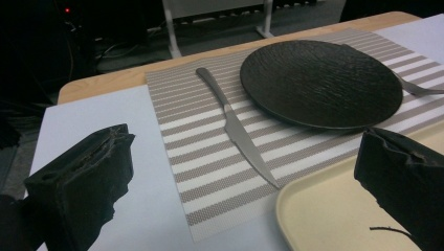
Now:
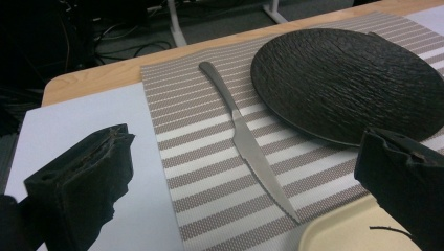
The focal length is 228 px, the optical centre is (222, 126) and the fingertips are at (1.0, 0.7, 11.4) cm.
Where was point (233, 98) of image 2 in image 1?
[226, 96]
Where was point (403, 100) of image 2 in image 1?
[366, 96]
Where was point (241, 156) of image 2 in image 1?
[231, 140]
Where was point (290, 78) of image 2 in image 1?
[273, 80]
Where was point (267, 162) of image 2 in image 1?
[253, 144]
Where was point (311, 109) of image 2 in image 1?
[290, 103]
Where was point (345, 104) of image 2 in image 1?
[319, 99]
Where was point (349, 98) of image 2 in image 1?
[322, 95]
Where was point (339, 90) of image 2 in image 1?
[315, 88]
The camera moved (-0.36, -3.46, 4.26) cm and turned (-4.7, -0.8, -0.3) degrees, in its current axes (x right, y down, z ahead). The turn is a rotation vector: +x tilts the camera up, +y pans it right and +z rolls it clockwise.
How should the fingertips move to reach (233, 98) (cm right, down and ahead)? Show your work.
Match in image 1: (226, 96)
Lens distortion: small
Corrected for the turn = (226, 96) rotated by (4.7, 0.8, 0.3) degrees = (229, 77)
Shift in y = 77 - 98 = -21 px
Pixels from centre = 77 - 126 = -49 px
Depth = (focal length × move down - pixels from centre × move ahead) / shift = (228 × (-3.46) - (-49) × 4.26) / (-21) = (-788.88 - (-208.74)) / (-21) = -580.14 / (-21) = 27.6 cm
Right of the camera = (x - centre x) × depth / focal length = (233 - 222) × 27.6 / 228 = 1.3 cm
Down from the camera = (y - centre y) × depth / focal length = (98 - 126) × 27.6 / 228 = -3.4 cm
From the fingertips = (right, down, depth) - fingertips = (1.3, -3.4, 27.6) - (1.0, 0.7, 11.4) = (0.3, -4.1, 16.2) cm
Between the fingers? no
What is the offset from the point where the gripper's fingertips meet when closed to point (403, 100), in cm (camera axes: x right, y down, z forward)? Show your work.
Match in image 1: (366, 96)
Lens distortion: small
Corrected for the turn = (366, 96) rotated by (4.7, 0.8, 0.3) degrees = (373, 77)
Shift in x = 373 - 403 = -30 px
Pixels from centre = 373 - 222 = 151 px
Depth = (focal length × move right - pixels from centre × move ahead) / shift = (228 × (-0.36) - 151 × 4.26) / (-30) = (-82.08 - 643.26) / (-30) = -725.34 / (-30) = 24.2 cm
Right of the camera ≈ 19.5 cm
Down from the camera ≈ -2.7 cm
From the fingertips = (right, down, depth) - fingertips = (19.5, -2.7, 24.2) - (1.0, 0.7, 11.4) = (18.5, -3.4, 12.8) cm
Between the fingers? no
